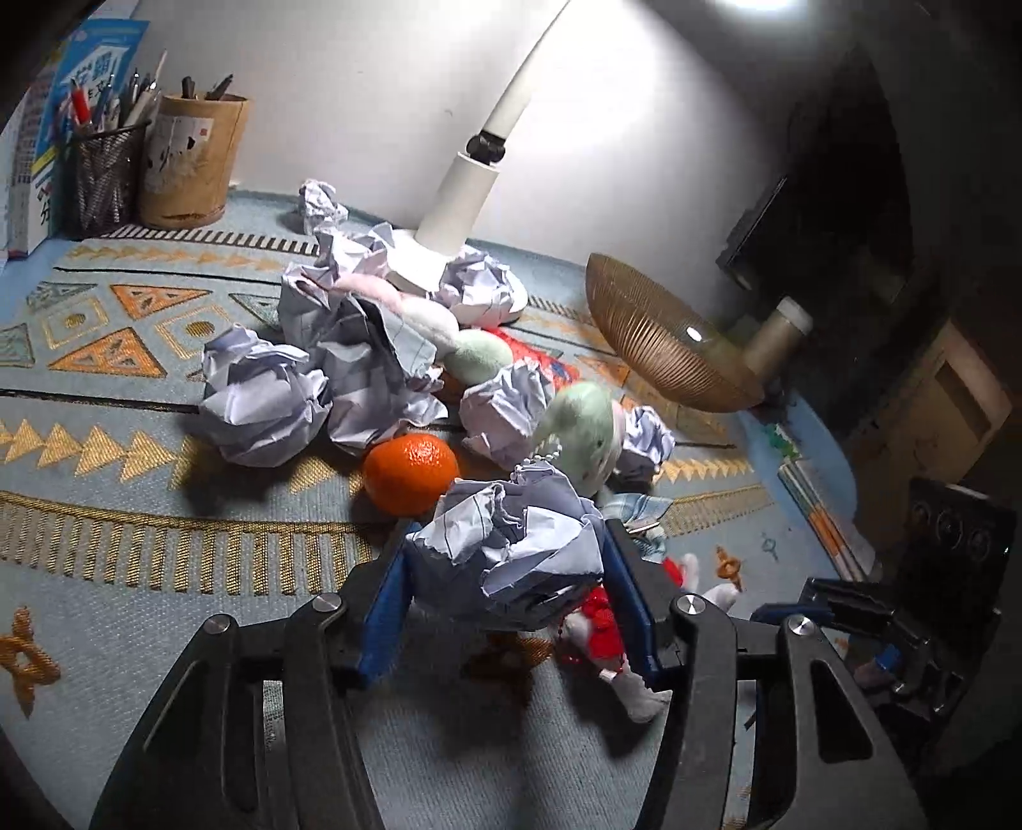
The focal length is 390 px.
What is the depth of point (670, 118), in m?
0.37
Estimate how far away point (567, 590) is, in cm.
9.3
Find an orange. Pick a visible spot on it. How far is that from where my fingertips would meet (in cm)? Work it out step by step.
Where the fingertips would meet: at (505, 528), depth ≈ 13.1 cm
Orange: at (409, 471), depth ≈ 14.6 cm
Forward = object depth - fingertip depth = 14.6 - 13.1 = 1.5 cm
Right of the fingertips ≈ -3.7 cm
Down from the fingertips ≈ -1.8 cm
Total distance = √(forward² + right² + down²) = √(1.5² + (-3.7)² + (-1.8)²) = 4.4 cm
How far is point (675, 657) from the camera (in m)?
0.06
